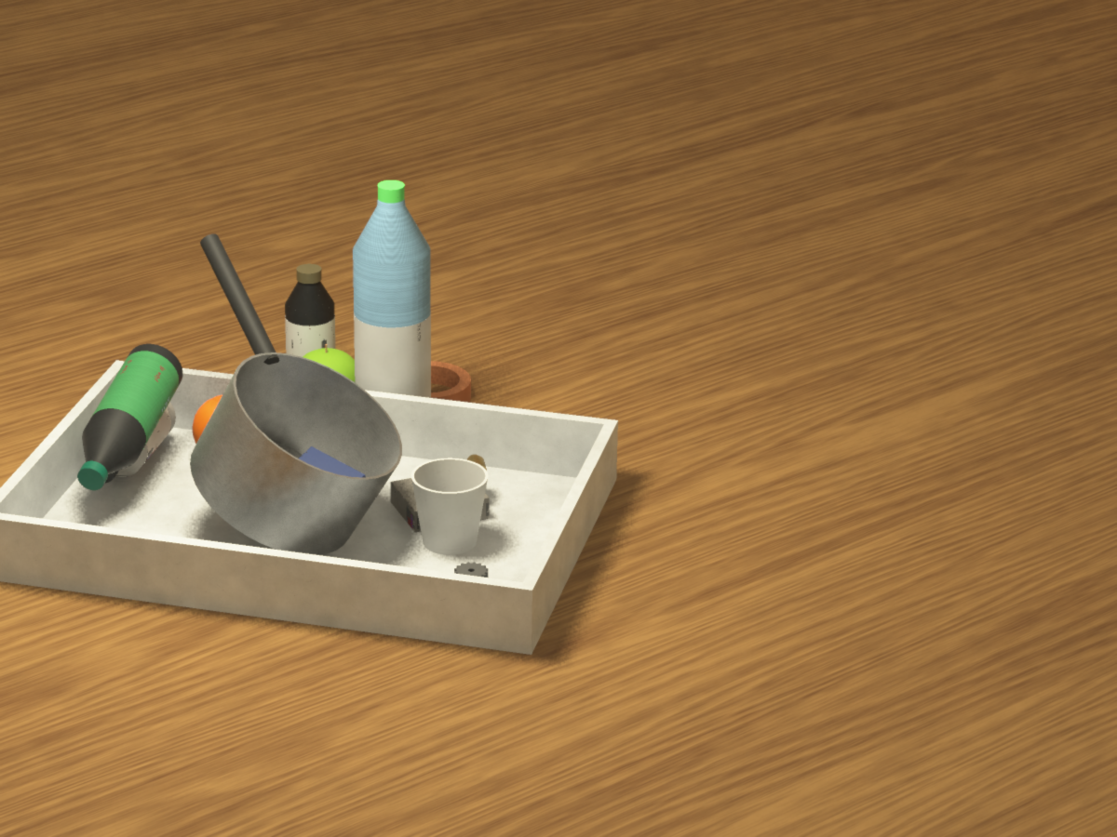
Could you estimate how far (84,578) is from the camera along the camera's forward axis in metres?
2.97

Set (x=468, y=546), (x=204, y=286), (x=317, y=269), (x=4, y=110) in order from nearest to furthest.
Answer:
(x=468, y=546) < (x=317, y=269) < (x=204, y=286) < (x=4, y=110)

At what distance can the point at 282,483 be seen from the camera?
9.700 feet

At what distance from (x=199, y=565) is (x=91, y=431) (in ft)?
0.83

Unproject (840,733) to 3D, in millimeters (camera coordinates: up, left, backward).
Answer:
(-306, -273, -2757)

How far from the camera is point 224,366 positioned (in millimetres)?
3483

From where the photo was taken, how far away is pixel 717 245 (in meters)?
3.86

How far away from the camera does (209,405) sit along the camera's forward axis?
10.537ft

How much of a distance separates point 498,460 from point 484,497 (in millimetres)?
125

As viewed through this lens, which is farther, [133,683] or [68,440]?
[68,440]

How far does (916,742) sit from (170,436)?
1016mm

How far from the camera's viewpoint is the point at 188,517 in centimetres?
312.6

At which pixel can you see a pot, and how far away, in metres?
(298, 422), 3.145 metres

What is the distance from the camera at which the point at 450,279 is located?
373.7 centimetres

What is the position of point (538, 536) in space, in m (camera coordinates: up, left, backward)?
(-0.128, 0.022, -3.100)

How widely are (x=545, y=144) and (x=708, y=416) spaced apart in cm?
92.6

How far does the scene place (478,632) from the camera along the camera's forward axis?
2884 millimetres

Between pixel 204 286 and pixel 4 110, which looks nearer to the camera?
pixel 204 286
